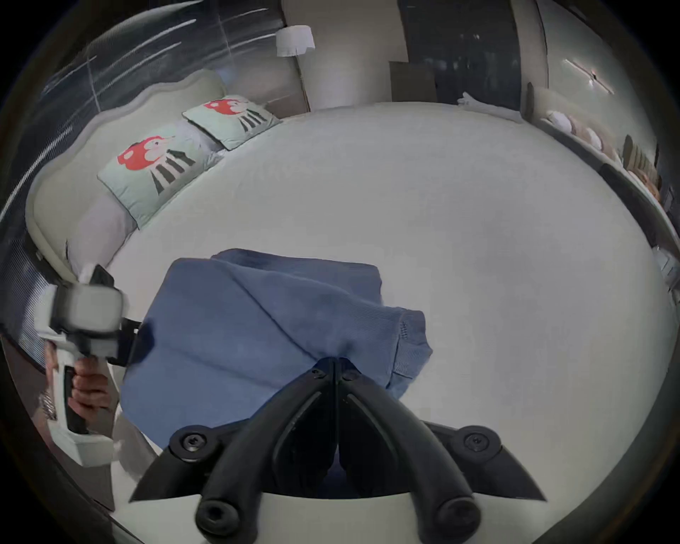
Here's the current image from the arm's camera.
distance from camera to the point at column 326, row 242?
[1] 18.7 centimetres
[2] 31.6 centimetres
1

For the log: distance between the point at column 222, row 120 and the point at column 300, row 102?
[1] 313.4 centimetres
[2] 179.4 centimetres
2

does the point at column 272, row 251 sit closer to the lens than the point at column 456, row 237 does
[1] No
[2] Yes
1

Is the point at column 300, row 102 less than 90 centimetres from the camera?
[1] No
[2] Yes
1

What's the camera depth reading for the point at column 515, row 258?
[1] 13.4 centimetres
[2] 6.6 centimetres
1

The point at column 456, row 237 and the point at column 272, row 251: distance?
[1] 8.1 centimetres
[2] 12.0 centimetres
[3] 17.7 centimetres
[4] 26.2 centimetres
3

